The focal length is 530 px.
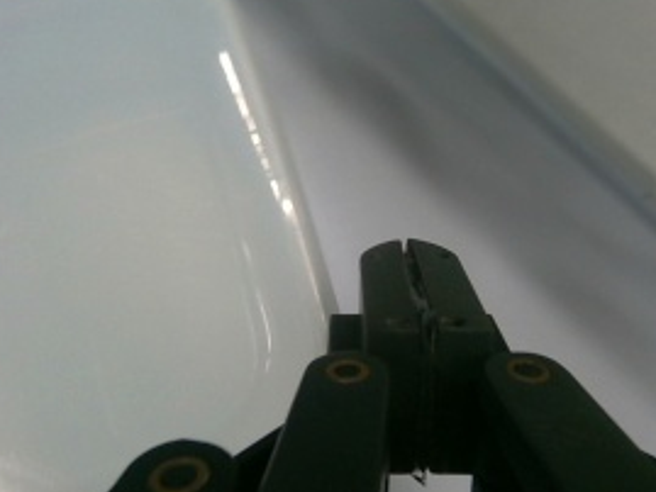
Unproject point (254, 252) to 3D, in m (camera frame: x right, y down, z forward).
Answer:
(-0.023, 0.002, 0.171)

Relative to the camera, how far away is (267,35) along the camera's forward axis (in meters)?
0.191

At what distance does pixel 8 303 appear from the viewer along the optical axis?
17.1 cm

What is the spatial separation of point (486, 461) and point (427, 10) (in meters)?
0.165

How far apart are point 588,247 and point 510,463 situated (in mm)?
122

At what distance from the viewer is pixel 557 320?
15.9cm

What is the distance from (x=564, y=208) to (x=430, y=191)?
44 mm

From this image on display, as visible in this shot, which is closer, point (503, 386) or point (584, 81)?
point (503, 386)

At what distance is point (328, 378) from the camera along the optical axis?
0.236 ft

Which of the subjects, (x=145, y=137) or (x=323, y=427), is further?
(x=145, y=137)

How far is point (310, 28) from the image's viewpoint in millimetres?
191

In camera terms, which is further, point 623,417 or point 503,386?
point 623,417

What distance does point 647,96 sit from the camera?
0.160 meters

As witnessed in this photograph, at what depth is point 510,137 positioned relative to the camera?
176 mm

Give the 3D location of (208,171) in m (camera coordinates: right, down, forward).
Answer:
(-0.039, -0.025, 0.179)

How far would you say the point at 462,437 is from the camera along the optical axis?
0.078 meters

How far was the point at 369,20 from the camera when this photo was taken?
0.191 m

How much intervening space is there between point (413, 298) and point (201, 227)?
0.334ft

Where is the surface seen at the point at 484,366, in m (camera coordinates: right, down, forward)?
(0.022, 0.017, 0.073)

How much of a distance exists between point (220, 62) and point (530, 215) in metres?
0.119

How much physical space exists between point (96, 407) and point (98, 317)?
2.7 centimetres
